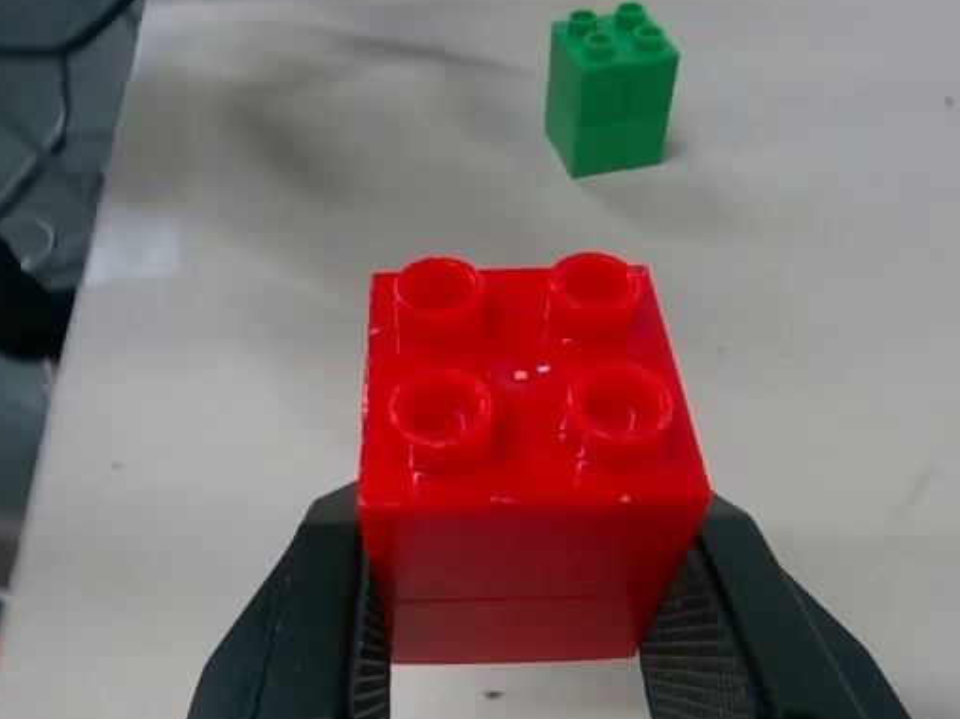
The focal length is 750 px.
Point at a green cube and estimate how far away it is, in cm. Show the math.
Pixel: (610, 89)
Edges: (607, 173), (618, 9)
Size in pixels = sqrt((618 - 607)^2 + (173 - 9)^2) = 164 px
Physical size: about 4.7 cm
Depth = focal length * physical size / size in pixels = 750 * 4.7 / 164 = 21.5 cm
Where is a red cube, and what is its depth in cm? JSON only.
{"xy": [531, 443], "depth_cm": 6.9}
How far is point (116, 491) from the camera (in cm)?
17.9
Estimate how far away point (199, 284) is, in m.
0.221
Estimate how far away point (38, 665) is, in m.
0.154
